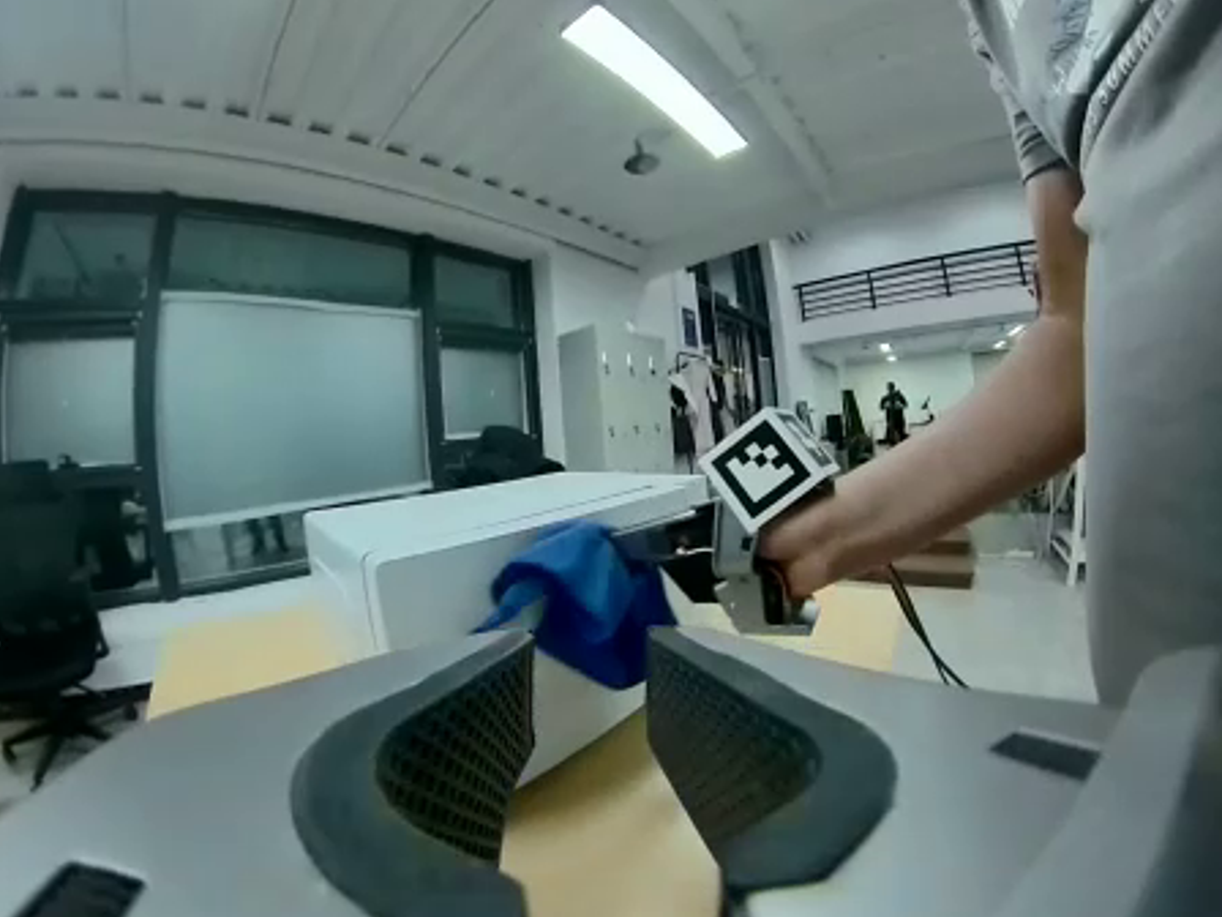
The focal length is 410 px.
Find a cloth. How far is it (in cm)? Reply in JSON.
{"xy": [582, 596], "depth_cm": 29.2}
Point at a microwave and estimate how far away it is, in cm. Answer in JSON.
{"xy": [429, 552], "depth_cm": 28.1}
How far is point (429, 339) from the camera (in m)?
2.82
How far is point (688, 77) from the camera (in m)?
1.45
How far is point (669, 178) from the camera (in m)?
2.88
